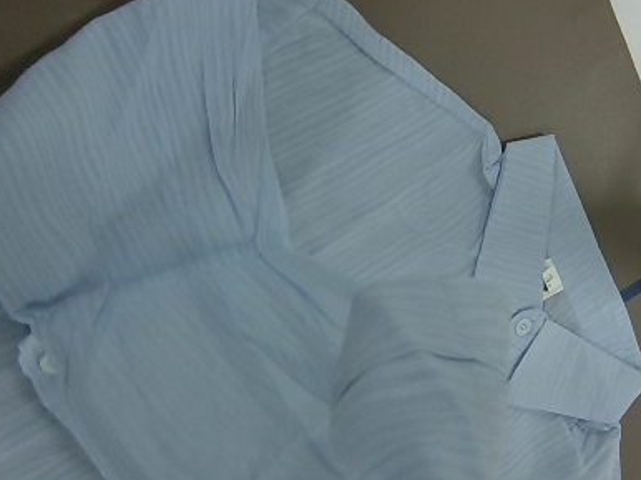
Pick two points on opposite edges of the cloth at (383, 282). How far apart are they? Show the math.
Actual span ≈ 33.5 cm
Endpoints: (80, 442), (569, 185)
Span in the image = √((569 - 80)² + (442 - 185)²) = 552 px
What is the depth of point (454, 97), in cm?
48.6
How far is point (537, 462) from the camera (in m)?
0.535
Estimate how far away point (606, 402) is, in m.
0.549
